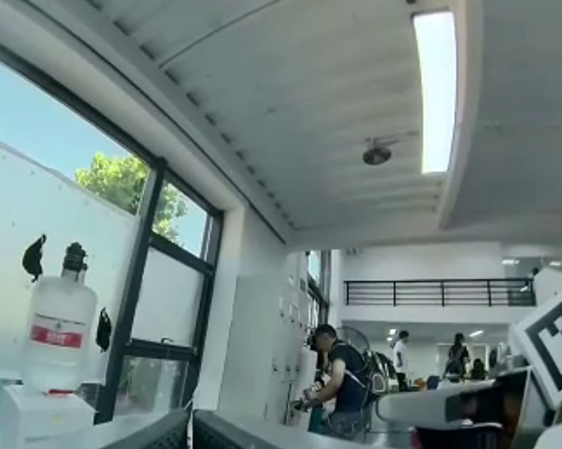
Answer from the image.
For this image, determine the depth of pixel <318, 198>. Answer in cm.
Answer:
About 311.7 centimeters.
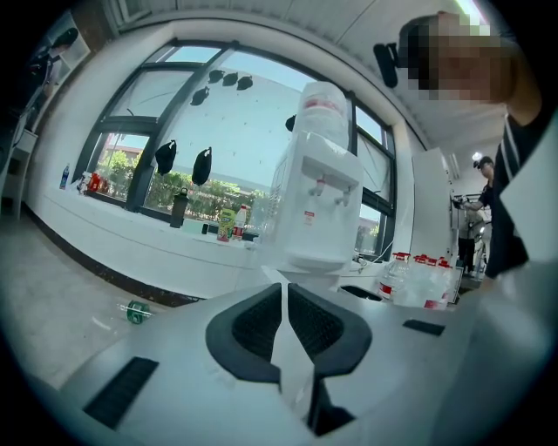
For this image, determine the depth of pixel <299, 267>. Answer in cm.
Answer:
About 36.1 centimeters.
